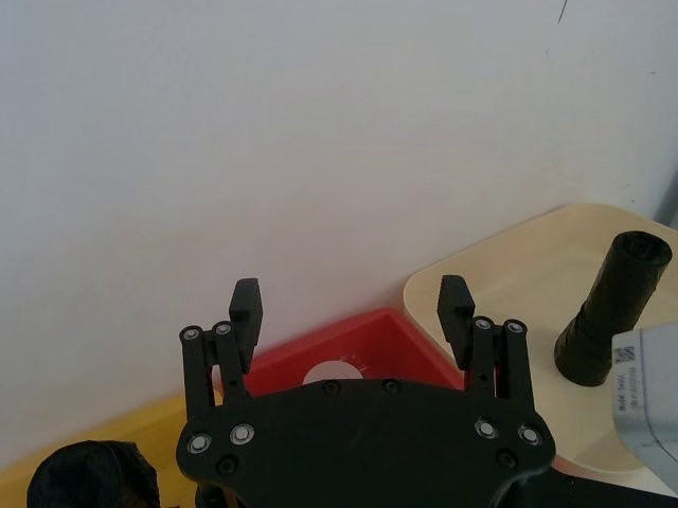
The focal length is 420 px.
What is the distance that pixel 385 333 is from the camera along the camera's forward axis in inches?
16.52

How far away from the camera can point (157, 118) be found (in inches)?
9.25

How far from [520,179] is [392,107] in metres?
0.228

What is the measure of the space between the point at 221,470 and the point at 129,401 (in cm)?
27.2

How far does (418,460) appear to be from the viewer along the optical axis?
3.69 inches

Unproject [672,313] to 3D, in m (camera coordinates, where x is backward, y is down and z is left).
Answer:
(-0.497, 0.070, -0.403)

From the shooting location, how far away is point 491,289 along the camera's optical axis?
1.754 feet

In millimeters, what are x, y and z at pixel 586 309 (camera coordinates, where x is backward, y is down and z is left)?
(-384, 50, -231)

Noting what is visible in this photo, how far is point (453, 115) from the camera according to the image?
363mm

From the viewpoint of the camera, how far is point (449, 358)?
0.363 m

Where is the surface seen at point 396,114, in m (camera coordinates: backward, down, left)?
(-0.327, -0.111, -0.046)

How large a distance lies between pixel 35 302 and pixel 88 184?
81 millimetres

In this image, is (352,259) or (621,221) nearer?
(352,259)

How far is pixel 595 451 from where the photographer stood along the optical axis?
14.12 inches

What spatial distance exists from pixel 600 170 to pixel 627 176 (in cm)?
10.5

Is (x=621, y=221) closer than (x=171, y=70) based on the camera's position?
No

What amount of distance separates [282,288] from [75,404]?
0.565 feet

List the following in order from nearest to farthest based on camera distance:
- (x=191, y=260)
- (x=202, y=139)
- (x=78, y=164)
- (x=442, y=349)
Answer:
(x=78, y=164), (x=202, y=139), (x=191, y=260), (x=442, y=349)

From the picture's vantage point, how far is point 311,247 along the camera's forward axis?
0.351 meters

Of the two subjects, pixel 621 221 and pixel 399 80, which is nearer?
pixel 399 80

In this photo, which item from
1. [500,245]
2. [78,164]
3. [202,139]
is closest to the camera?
[78,164]

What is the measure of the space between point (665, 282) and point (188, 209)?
1.897 feet

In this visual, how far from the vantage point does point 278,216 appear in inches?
12.44
